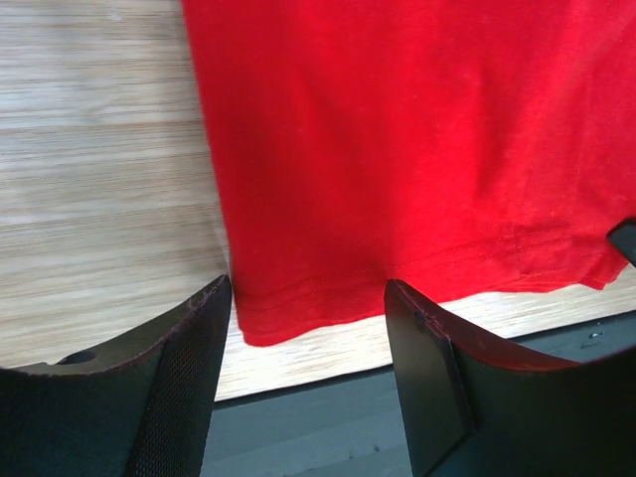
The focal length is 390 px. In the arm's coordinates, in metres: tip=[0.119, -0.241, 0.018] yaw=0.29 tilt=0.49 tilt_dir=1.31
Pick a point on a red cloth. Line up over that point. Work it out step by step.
Red cloth: pixel (440, 144)
Spot straight below the gripper: (305, 278)
Offset right in the image ~ 0.052 m
Offset up in the image ~ 0.050 m
Image right, in the arm's axes = (cos(yaw), sin(yaw)) = (cos(0.29), sin(0.29)) = (0.958, 0.286)
Image up, in the arm's axes = (-sin(yaw), cos(yaw)) = (-0.286, 0.958)
Move = offset right * image right + offset up * image up = 0.052 * (0.958, 0.286) + 0.050 * (-0.286, 0.958) = (0.036, 0.063) m
Target = tip + move = (0.119, -0.241) + (0.036, 0.063) = (0.155, -0.178) m
Length of the move = sqrt(0.036**2 + 0.063**2) = 0.073 m
Lined up before moving (within 0.02 m)? 0.073 >= 0.02, so no
